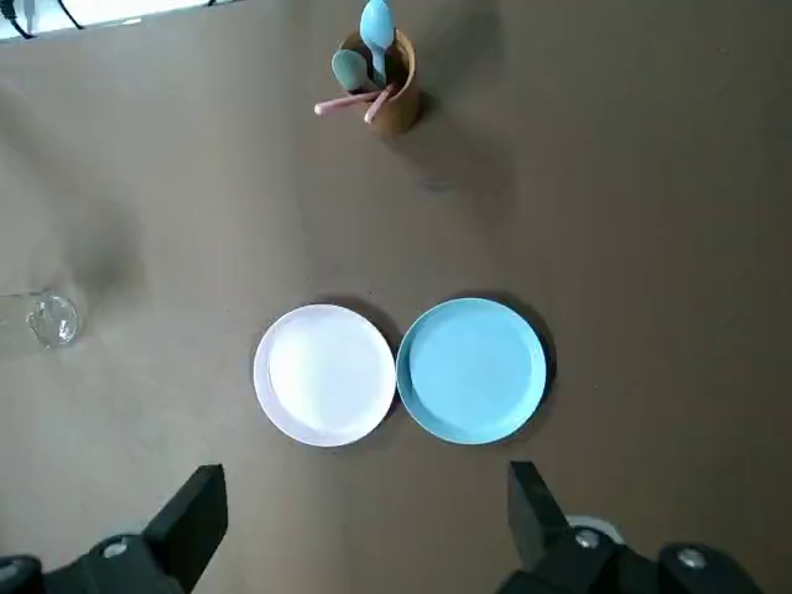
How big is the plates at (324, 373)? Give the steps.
Physical size ≈ 18.6 cm
Opposite edges: (324, 305), (324, 447)
Size in pixels = 447 - 305 = 142 px
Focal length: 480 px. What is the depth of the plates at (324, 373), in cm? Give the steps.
Depth = focal length · physical size / size in pixels = 480 · 18.6 / 142 = 62.9 cm
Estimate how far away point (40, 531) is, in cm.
69.2
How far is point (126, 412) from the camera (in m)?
0.661
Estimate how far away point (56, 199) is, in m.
0.643
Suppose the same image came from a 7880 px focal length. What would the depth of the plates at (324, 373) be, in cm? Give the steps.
Depth = focal length · physical size / size in pixels = 7880 · 18.6 / 142 = 1032.2 cm
